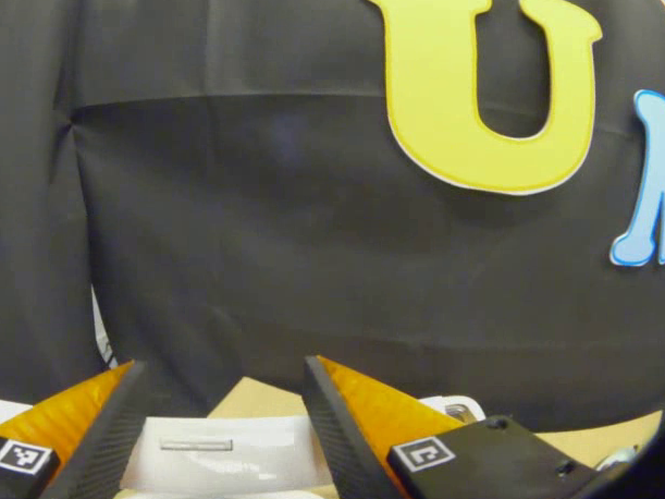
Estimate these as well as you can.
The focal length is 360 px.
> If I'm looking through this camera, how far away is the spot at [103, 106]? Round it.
It's roughly 18 inches from the lens.
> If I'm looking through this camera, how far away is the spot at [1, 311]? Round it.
It's roughly 16 inches from the lens.
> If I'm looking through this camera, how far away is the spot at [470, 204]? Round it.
It's roughly 18 inches from the lens.
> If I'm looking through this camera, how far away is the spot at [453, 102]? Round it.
It's roughly 15 inches from the lens.
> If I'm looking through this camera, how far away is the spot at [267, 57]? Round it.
It's roughly 16 inches from the lens.
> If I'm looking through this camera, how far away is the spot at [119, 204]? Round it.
It's roughly 22 inches from the lens.
